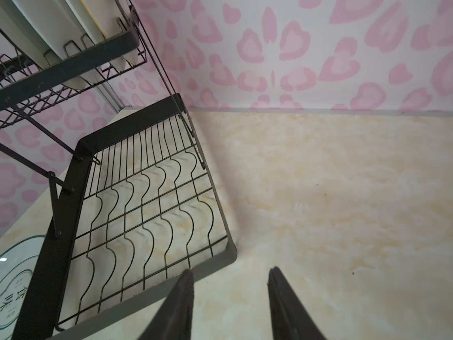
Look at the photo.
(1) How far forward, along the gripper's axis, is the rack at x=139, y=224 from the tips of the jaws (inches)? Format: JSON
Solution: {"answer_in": 7.9}
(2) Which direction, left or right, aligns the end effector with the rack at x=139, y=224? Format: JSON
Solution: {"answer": "left"}
